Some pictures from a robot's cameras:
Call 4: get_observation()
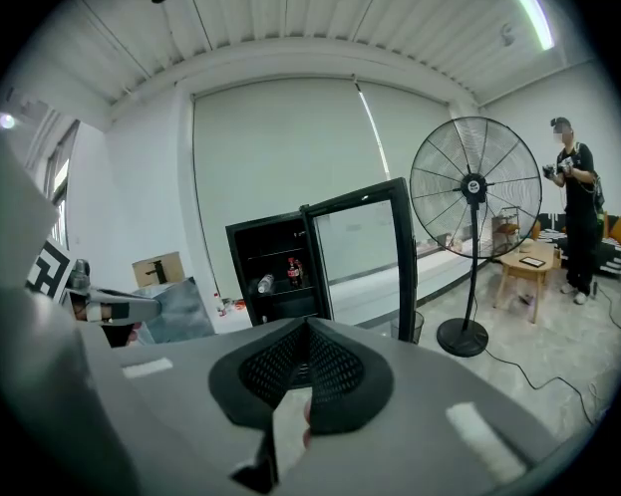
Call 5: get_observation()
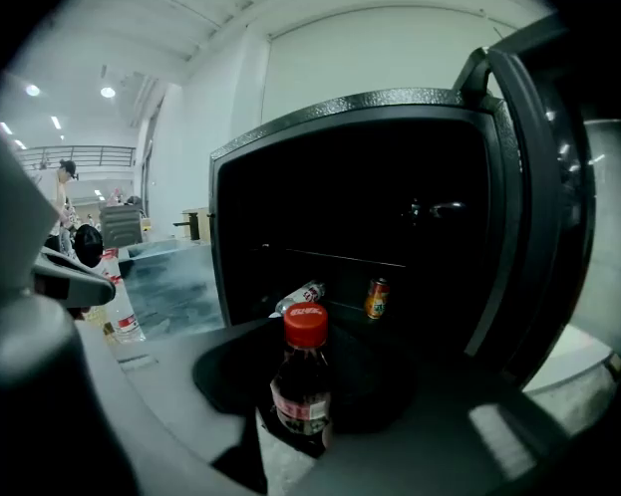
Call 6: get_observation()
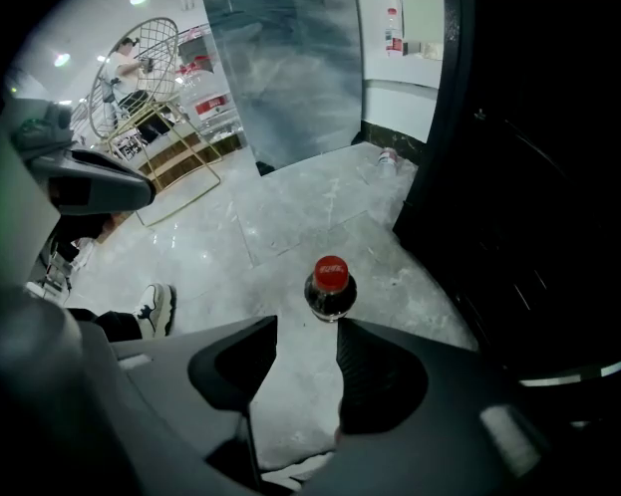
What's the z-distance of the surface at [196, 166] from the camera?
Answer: ~79cm.
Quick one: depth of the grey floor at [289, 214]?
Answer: ~40cm.
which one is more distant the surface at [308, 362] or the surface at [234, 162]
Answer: The surface at [234, 162].
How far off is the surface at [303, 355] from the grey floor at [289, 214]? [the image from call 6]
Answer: ~33cm.
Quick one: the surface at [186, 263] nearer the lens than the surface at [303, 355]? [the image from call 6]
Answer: No.
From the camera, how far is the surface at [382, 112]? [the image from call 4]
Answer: ~127cm.
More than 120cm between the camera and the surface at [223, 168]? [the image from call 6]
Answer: No.
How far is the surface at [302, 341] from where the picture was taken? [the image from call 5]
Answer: ~9cm.
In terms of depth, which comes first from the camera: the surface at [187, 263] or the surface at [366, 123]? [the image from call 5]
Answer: The surface at [366, 123].
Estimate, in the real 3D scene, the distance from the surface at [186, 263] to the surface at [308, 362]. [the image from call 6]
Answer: ~40cm.
